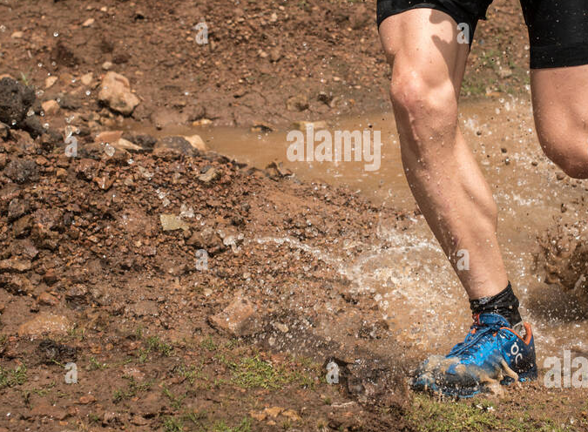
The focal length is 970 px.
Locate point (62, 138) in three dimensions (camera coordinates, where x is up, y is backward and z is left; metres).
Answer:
(0.36, -4.54, 1.07)

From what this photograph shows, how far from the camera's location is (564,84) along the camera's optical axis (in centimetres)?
294

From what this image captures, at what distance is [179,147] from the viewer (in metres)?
4.69

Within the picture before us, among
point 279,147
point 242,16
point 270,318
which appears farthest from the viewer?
point 242,16

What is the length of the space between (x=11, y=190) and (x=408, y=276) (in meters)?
1.59

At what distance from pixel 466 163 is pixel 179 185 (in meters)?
1.57

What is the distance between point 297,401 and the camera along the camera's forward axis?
280 centimetres

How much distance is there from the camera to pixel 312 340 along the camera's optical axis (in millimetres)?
3326

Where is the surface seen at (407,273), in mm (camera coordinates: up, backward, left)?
(-228, -3876, -453)

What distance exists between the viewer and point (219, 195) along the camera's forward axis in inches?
164

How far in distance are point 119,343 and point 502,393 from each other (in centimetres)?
121

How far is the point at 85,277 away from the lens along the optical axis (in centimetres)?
357

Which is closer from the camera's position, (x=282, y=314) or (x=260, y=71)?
(x=282, y=314)

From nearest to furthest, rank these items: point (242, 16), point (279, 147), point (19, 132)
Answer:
point (19, 132) < point (279, 147) < point (242, 16)

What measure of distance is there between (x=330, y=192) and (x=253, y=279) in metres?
0.99

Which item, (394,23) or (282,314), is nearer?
(394,23)

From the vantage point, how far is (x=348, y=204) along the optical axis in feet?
14.7

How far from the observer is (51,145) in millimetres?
4369

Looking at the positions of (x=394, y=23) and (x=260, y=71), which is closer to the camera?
(x=394, y=23)

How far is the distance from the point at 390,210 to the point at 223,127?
5.06 feet

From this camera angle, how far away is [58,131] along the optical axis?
15.6ft

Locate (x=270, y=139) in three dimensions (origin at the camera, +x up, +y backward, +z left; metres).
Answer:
(0.43, -5.46, 0.13)

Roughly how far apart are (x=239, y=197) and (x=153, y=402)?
164cm
